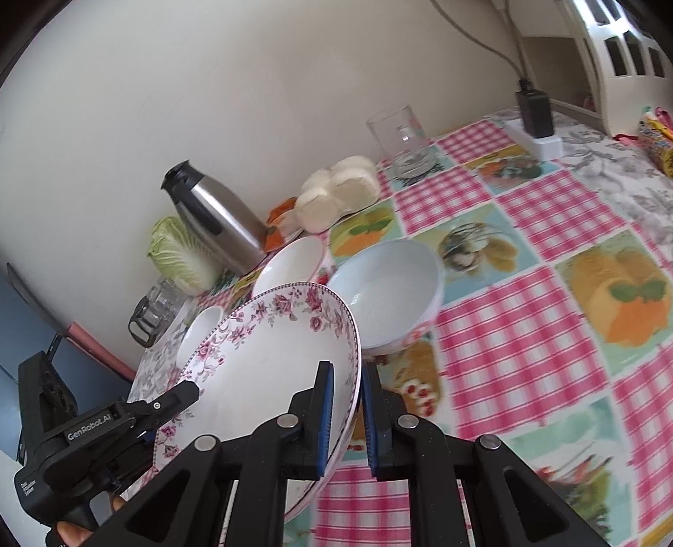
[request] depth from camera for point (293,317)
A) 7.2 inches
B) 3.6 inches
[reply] A) 7.2 inches
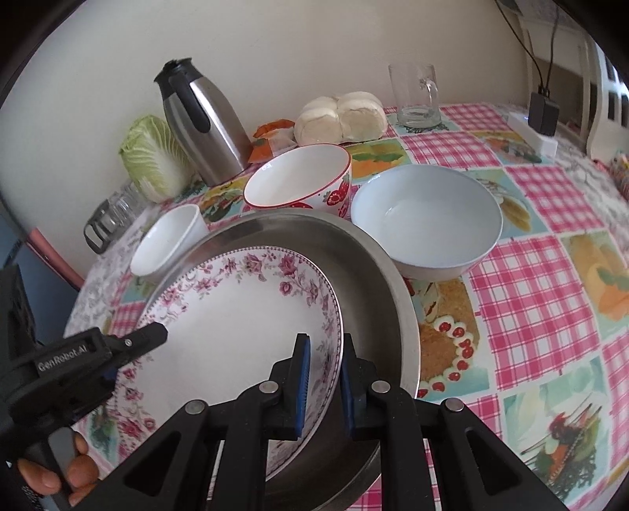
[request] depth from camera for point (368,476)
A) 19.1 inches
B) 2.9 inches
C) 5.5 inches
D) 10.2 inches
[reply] B) 2.9 inches
